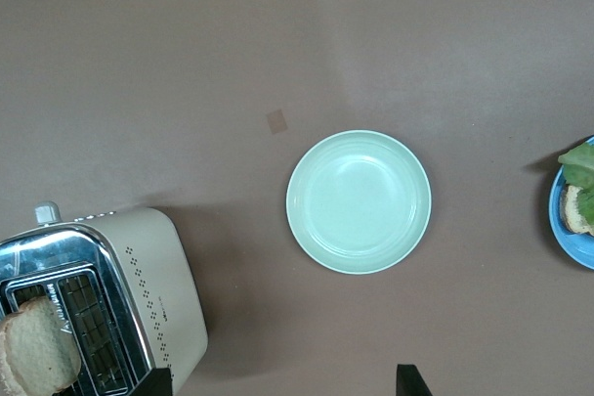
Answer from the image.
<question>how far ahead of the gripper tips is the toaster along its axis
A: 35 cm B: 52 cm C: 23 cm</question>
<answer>C: 23 cm</answer>
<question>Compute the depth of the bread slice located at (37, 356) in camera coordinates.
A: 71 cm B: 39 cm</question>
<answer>B: 39 cm</answer>
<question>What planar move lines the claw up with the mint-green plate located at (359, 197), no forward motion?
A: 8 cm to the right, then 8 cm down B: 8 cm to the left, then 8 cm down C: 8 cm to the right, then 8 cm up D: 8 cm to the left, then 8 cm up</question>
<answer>C: 8 cm to the right, then 8 cm up</answer>
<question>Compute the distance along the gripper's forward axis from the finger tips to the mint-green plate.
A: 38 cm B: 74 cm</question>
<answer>A: 38 cm</answer>
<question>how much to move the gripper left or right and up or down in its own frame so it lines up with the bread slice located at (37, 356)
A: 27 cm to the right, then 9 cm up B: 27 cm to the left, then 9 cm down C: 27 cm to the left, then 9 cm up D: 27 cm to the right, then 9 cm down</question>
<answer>B: 27 cm to the left, then 9 cm down</answer>
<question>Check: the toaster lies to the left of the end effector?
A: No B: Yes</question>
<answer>B: Yes</answer>
